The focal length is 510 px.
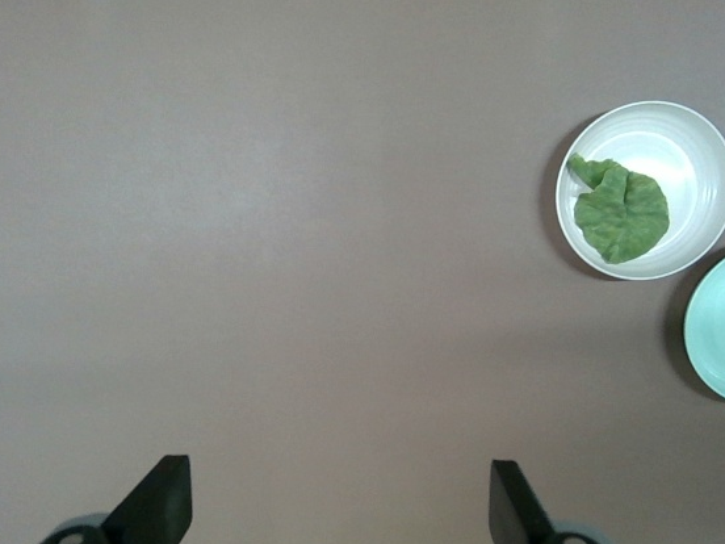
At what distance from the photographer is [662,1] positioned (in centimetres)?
56.4

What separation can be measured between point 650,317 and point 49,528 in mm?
840

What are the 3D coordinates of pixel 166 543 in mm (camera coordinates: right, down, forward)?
(-52, 72, 132)

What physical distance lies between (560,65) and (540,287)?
10.04 inches

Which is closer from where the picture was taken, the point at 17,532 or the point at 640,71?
the point at 640,71

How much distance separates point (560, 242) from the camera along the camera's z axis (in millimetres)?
601

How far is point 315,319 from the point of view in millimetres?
632

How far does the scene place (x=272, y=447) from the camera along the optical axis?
2.149ft

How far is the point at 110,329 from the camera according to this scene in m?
0.65

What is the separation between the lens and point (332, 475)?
0.65m

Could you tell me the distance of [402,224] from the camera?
24.07 inches

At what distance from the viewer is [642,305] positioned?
1.976ft

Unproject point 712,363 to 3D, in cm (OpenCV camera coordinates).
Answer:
(42.0, 10.9, 59.2)

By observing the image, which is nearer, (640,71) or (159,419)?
(640,71)

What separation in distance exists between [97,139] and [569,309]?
0.61 m

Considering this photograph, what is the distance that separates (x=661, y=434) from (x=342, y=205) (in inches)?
19.20

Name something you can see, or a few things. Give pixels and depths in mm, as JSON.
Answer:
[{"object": "lettuce", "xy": [623, 210], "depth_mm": 574}, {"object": "cream plate", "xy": [698, 155], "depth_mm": 568}]

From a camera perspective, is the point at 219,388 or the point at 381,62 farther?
the point at 219,388
